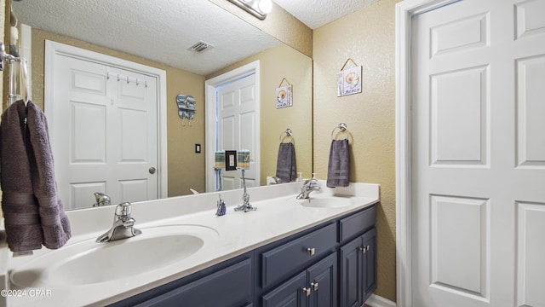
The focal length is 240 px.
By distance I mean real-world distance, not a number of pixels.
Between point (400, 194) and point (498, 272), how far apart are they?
60cm

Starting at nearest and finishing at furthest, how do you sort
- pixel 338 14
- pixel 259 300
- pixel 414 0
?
1. pixel 259 300
2. pixel 414 0
3. pixel 338 14

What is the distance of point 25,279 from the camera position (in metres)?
0.59

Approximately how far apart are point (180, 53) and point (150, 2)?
24 cm

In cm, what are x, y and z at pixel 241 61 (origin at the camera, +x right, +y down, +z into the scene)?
(-20, -60, 155)

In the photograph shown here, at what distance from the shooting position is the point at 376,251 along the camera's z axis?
65.2 inches

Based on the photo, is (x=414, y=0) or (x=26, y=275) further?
(x=414, y=0)

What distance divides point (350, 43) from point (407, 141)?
849mm

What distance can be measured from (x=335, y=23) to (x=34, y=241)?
2102mm

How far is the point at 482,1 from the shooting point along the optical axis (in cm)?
132

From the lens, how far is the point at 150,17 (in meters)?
1.12

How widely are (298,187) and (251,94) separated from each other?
0.83 meters

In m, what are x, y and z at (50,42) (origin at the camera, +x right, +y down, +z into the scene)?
(-0.82, -0.41, 0.88)

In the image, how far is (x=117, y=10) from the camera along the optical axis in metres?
1.02

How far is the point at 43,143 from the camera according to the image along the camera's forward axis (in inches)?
21.0

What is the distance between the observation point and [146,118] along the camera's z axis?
1.11 meters

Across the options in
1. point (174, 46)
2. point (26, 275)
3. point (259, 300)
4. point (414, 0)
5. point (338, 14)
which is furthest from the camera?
point (338, 14)

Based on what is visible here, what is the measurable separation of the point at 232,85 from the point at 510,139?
157 cm

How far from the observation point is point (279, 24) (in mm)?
1769

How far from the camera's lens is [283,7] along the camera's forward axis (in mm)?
1759

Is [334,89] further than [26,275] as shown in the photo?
Yes

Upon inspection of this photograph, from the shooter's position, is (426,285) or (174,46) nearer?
(174,46)

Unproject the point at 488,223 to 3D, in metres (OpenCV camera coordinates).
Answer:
(1.20, 0.39, 1.32)
